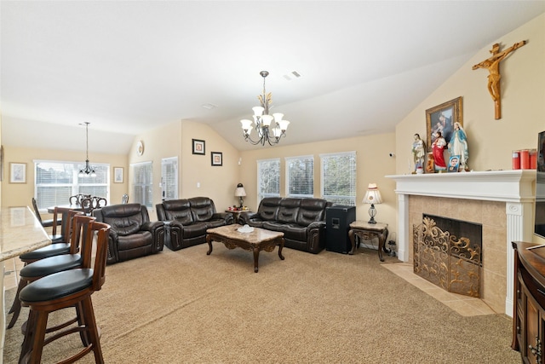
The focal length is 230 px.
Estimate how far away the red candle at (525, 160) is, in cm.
223.0
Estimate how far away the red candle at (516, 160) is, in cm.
228.3
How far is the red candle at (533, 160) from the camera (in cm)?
222.1
